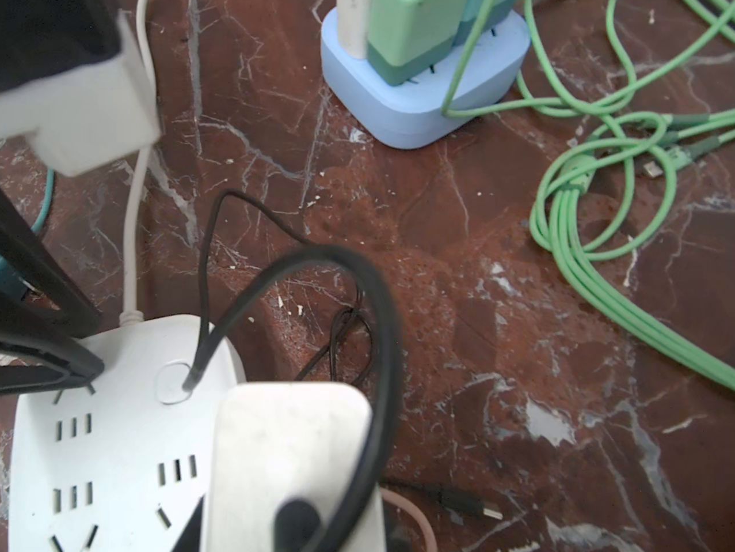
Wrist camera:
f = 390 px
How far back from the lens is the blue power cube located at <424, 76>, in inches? Approx. 8.8 inches
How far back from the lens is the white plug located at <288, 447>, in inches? Approx. 2.8 inches
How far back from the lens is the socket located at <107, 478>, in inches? Approx. 5.2 inches
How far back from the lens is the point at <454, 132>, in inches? Approx. 9.8 inches
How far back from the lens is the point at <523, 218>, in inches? Approx. 9.0 inches
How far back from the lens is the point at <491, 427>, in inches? Approx. 7.3 inches
